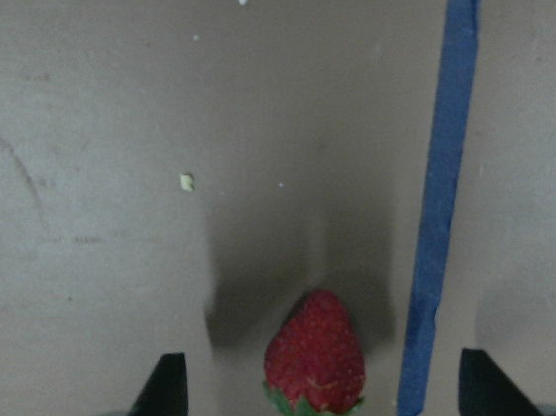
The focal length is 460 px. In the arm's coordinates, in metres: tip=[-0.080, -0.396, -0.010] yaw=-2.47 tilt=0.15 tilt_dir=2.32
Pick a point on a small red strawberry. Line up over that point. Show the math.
Small red strawberry: at (314, 359)
Spot straight below the gripper: (320, 363)
Offset right in the image ≈ -0.004 m
Offset up in the image ≈ 0.021 m
Image right, in the arm's axes = (cos(yaw), sin(yaw)) = (cos(-2.47), sin(-2.47)) = (-0.783, -0.622)
Image up, in the arm's axes = (-sin(yaw), cos(yaw)) = (0.622, -0.783)
Move = offset right * image right + offset up * image up = -0.004 * (-0.783, -0.622) + 0.021 * (0.622, -0.783) = (0.016, -0.014) m
New position = tip + move = (-0.080, -0.396) + (0.016, -0.014) = (-0.064, -0.410) m
Distance to move = sqrt(0.016^2 + (-0.014)^2) = 0.021 m
Lined up before the move (within 0.02 m)? 0.021 >= 0.02, so no
